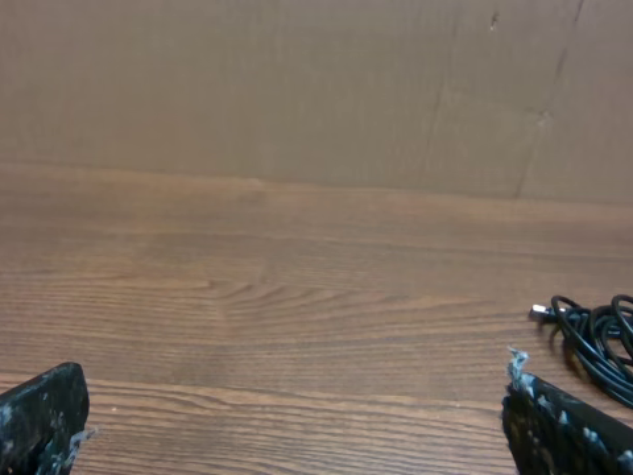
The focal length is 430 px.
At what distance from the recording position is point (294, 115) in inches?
22.74

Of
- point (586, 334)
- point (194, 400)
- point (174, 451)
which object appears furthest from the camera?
point (586, 334)

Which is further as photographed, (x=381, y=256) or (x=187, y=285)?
(x=381, y=256)

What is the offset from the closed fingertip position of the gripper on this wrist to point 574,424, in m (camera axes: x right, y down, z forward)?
(0.049, -0.002, -0.021)

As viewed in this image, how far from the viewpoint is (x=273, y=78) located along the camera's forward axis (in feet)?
1.815

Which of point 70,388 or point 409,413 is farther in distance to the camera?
point 409,413

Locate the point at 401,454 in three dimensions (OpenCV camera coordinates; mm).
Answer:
(53, 134, 265)

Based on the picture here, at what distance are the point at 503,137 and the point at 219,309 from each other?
0.457 metres

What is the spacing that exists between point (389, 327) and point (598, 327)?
16.7 cm

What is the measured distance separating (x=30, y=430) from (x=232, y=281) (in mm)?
330

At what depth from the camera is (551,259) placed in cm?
48.5

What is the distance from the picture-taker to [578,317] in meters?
0.372

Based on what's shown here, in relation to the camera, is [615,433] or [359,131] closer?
[615,433]

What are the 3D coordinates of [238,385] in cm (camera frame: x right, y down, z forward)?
(-5.5, 10.4, 29.8)

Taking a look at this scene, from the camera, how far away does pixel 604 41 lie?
1.773 feet

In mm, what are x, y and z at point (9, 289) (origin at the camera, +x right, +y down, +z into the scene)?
(-270, 46, 366)

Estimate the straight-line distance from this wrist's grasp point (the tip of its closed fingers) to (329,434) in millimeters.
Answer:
200

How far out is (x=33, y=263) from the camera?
15.86 inches

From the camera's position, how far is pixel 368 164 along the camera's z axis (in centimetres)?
61.3

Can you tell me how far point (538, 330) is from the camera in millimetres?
376

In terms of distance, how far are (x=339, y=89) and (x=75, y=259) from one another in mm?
374

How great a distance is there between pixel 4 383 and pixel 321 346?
8.82 inches

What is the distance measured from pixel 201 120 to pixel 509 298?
43.7 cm

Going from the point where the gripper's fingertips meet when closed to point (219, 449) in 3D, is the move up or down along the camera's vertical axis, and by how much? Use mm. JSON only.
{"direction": "down", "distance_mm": 94}

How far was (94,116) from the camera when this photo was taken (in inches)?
22.58

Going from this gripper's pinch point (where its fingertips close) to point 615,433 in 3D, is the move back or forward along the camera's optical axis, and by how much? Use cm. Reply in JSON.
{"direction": "back", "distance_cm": 2.7}

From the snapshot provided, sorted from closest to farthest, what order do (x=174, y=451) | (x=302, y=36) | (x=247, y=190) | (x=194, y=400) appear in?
(x=174, y=451) → (x=194, y=400) → (x=302, y=36) → (x=247, y=190)
